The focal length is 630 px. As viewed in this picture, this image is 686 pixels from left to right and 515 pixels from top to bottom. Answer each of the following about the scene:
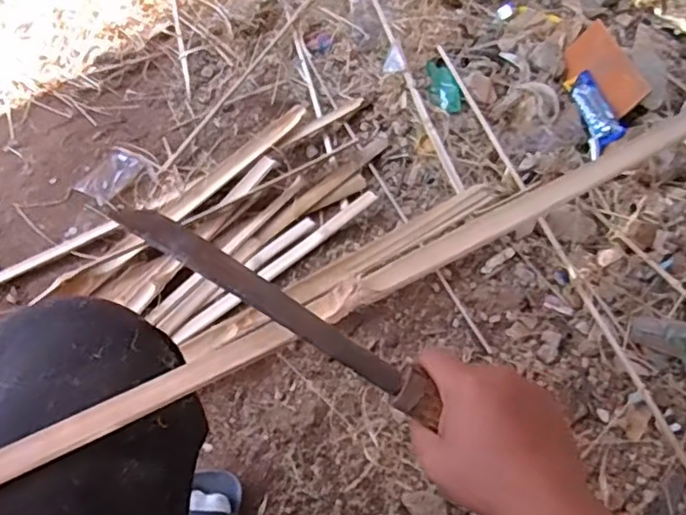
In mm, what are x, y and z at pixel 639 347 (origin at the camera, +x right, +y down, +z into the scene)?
(443, 135, 945)

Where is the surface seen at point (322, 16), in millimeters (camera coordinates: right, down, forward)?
(-41, -477, 1246)

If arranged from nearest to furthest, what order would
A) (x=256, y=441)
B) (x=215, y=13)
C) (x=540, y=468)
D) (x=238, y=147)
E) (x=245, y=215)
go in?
1. (x=540, y=468)
2. (x=256, y=441)
3. (x=245, y=215)
4. (x=238, y=147)
5. (x=215, y=13)

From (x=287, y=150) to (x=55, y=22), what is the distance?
514 mm

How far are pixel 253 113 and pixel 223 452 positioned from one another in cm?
62.2

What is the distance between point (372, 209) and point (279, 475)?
0.460 m

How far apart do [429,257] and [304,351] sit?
0.456m

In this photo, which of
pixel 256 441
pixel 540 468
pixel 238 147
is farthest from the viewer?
pixel 238 147

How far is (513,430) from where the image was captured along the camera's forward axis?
378 mm

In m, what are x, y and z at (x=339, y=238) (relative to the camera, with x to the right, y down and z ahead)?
(-0.006, -0.031, 1.012)

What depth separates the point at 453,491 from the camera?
1.282 ft

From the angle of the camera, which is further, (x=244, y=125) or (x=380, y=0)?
(x=380, y=0)

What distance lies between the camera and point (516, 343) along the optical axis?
3.058 ft

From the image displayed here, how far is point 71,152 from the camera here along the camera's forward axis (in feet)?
3.495

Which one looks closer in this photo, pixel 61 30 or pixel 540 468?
pixel 540 468

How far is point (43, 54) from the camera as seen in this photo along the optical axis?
3.801 ft

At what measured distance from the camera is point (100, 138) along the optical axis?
108.9 cm

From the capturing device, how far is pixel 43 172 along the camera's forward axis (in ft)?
3.399

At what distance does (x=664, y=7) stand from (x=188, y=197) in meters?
1.147

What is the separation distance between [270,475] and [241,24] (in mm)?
854

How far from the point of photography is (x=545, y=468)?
365mm

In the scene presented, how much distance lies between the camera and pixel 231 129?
112.9cm

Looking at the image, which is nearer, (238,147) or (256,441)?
(256,441)
